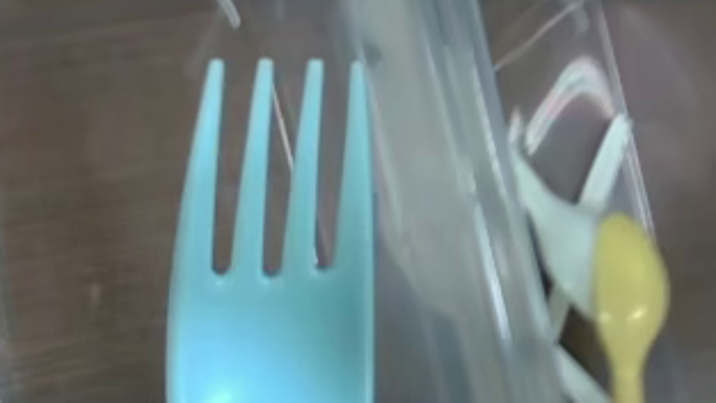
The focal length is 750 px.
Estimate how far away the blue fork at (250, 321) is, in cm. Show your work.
Physical size ≈ 2.5 cm
Edges: (170, 321), (371, 321)
Size in pixels = 371 − 170 = 201 px
Distance from the camera = focal length × physical size ÷ size in pixels = 750 × 2.5 ÷ 201 = 9.3 cm
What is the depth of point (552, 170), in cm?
28.6
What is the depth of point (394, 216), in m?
0.262
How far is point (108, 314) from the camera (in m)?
0.243
